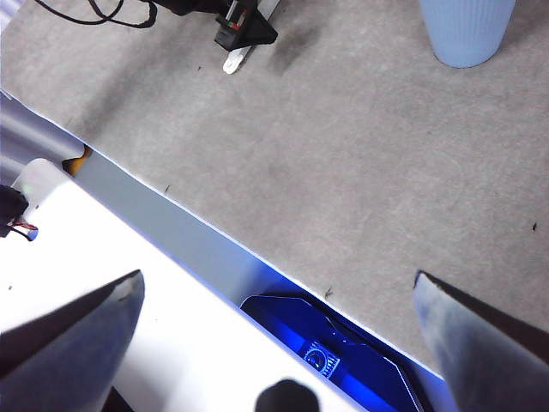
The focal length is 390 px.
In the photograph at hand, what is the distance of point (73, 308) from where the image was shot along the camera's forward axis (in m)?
0.10

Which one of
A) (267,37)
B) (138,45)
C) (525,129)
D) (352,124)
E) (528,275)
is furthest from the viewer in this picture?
(138,45)

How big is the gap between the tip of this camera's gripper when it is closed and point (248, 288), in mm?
1011

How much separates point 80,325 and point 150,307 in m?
0.32

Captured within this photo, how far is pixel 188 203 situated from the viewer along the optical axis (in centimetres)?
41.4

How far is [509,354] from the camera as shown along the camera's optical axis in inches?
3.43

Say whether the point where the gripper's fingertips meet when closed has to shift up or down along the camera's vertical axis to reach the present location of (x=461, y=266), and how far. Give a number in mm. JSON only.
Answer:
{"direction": "down", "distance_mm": 21}

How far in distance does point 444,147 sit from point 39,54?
2.092ft

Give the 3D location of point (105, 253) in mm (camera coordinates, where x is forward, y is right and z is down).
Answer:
(432, -195, 54)

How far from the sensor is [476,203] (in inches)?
12.00

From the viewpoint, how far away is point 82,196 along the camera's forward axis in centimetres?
47.6

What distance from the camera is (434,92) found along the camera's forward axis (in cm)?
34.7

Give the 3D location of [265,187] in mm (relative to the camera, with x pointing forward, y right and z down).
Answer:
(384, -16, -17)

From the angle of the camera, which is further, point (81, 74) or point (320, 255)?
point (81, 74)

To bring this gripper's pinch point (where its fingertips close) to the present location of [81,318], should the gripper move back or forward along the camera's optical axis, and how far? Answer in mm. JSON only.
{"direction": "back", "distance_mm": 41}

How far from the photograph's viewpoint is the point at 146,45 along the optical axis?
0.53 m

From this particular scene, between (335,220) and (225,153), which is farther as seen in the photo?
(225,153)

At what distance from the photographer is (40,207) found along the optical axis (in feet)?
1.63

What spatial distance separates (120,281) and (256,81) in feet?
1.17

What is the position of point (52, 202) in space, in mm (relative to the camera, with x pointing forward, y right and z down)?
(491, -289, -2)

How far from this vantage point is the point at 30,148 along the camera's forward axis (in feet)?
4.59

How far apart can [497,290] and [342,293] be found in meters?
0.11

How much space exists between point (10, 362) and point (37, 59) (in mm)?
702

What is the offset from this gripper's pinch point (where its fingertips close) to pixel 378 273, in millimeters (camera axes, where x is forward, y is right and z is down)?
(183, 80, 30)

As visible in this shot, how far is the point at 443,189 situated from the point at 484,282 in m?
0.08

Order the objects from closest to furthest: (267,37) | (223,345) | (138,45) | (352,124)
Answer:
(223,345) → (352,124) → (267,37) → (138,45)

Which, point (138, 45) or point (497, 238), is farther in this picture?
point (138, 45)
